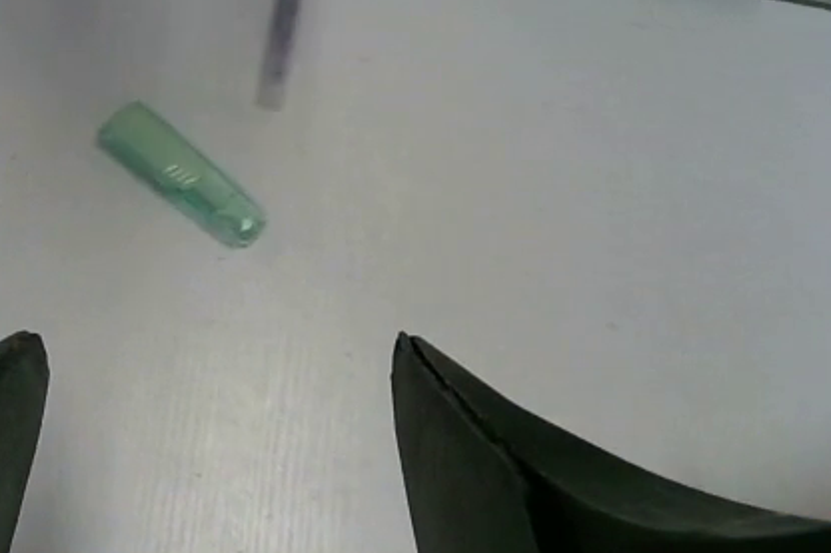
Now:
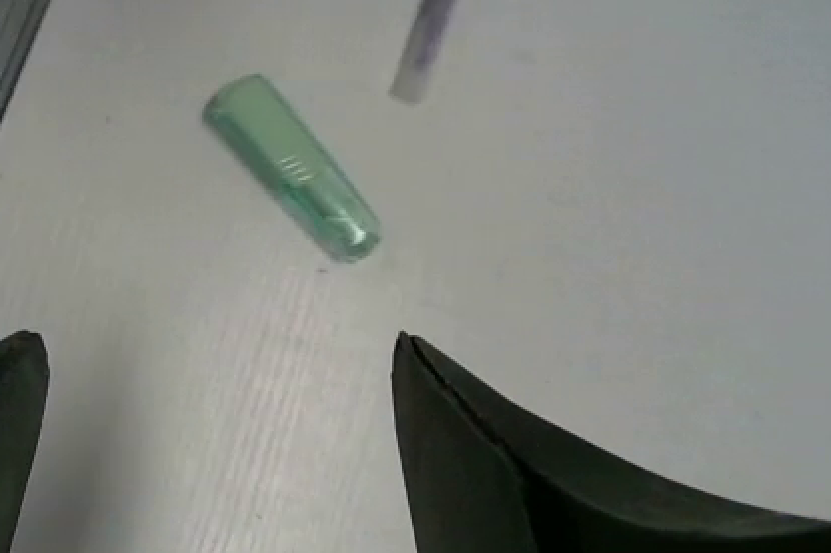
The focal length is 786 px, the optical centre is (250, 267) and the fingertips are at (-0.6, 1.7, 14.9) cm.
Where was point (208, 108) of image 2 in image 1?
[100, 135]
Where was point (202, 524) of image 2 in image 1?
[150, 489]
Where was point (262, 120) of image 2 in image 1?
[147, 138]
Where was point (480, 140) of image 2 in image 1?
[338, 133]
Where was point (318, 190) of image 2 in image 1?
[205, 190]
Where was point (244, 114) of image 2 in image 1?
[131, 136]
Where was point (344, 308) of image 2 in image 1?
[244, 286]
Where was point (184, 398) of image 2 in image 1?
[116, 383]
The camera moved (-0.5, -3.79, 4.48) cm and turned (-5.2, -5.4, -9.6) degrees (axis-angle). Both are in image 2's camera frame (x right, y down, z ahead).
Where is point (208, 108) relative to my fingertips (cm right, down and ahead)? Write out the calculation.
In image 1: (100, 135)
Lens distortion: small
Corrected for the turn = (100, 135) rotated by (5.2, 5.4, 9.6) degrees = (203, 45)
Disparity in y = 45 - 108 = -63 px
Pixels from centre = 45 - 267 = -222 px
Depth = (focal length * move down - pixels from centre * move ahead) / disparity = (786 * (-3.79) - (-222) * 4.48) / (-63) = (-2978.94 - (-994.56)) / (-63) = -1984.38 / (-63) = 31.5 cm
Right of the camera = (x - centre x) * depth / focal length = (208 - 250) * 31.5 / 786 = -1.7 cm
Down from the camera = (y - centre y) * depth / focal length = (108 - 267) * 31.5 / 786 = -6.4 cm
Offset = (right, down, depth) - fingertips = (-1.7, -6.4, 31.5) - (-0.6, 1.7, 14.9) = (-1.1, -8.1, 16.6) cm
If I closed now, would that point be between the fingertips? no
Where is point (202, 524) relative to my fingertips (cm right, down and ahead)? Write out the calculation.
In image 1: (150, 489)
Lens distortion: small
Corrected for the turn = (150, 489) rotated by (5.2, 5.4, 9.6) degrees = (197, 399)
Disparity in y = 399 - 524 = -125 px
Pixels from centre = 399 - 267 = 132 px
Depth = (focal length * move down - pixels from centre * move ahead) / disparity = (786 * (-3.79) - 132 * 4.48) / (-125) = (-2978.94 - 591.36) / (-125) = -3570.3 / (-125) = 28.6 cm
Right of the camera = (x - centre x) * depth / focal length = (202 - 250) * 28.6 / 786 = -1.7 cm
Down from the camera = (y - centre y) * depth / focal length = (524 - 267) * 28.6 / 786 = 9.4 cm
Offset = (right, down, depth) - fingertips = (-1.7, 9.4, 28.6) - (-0.6, 1.7, 14.9) = (-1.1, 7.7, 13.7) cm
If I closed now, would that point be between the fingertips? no
